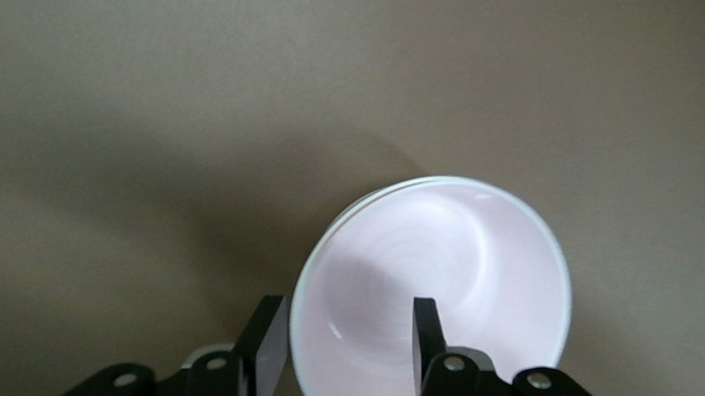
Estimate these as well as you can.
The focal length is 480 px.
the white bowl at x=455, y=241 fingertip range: 8.7cm.
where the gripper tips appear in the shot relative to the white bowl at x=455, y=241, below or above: Below.
